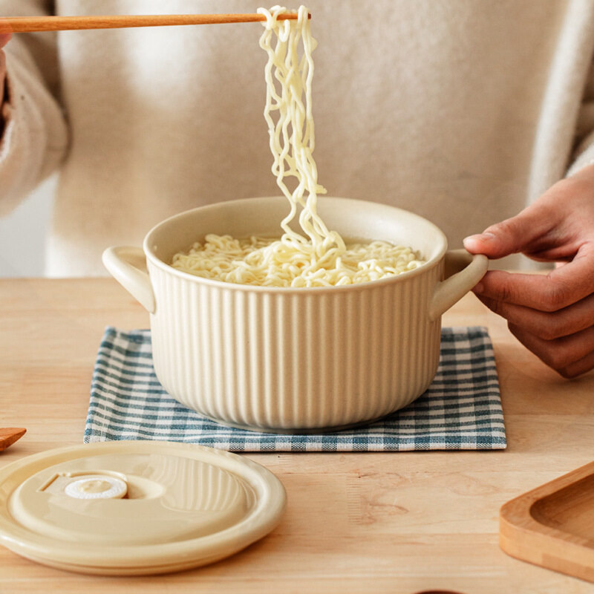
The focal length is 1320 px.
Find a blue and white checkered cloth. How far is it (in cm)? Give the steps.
Position in the image: (405, 428)
Endpoints: (90, 402), (500, 408)
Apparent span = √((500 − 90)² + (408 − 402)²) = 410 px
Real span ≈ 23.4 cm
Distance from the camera = focal length × real span ÷ apparent span = 1320 × 23.4 ÷ 410 = 75.3 cm
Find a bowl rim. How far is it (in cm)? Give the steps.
Position in the image: (289, 289)
Endpoints: (142, 249), (441, 258)
Apparent span = √((441 − 142)² + (258 − 249)²) = 299 px
Real span ≈ 16.0 cm
Distance from the camera = focal length × real span ÷ apparent span = 1320 × 16.0 ÷ 299 = 70.6 cm
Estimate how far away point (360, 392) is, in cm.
71.3
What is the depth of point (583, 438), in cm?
72.8
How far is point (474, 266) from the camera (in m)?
0.74
